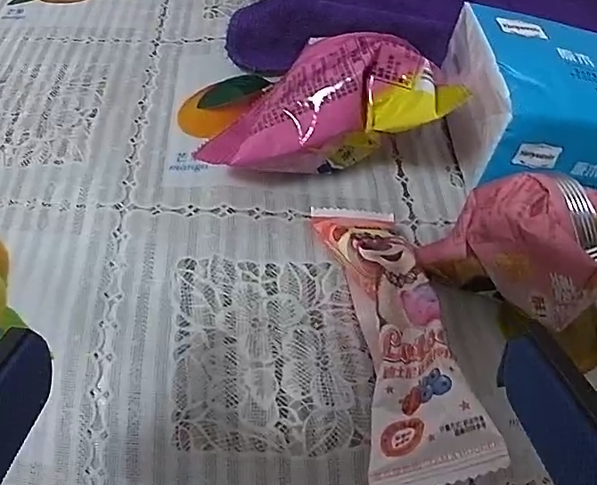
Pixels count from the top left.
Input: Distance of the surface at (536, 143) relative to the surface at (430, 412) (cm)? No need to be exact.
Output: 13 cm.
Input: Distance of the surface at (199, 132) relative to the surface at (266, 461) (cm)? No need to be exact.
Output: 15 cm.
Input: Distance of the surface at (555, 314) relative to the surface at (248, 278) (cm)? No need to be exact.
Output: 11 cm.
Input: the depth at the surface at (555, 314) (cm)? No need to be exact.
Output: 18 cm.
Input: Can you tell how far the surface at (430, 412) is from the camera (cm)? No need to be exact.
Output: 15 cm.
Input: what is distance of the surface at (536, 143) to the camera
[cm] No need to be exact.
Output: 22 cm.
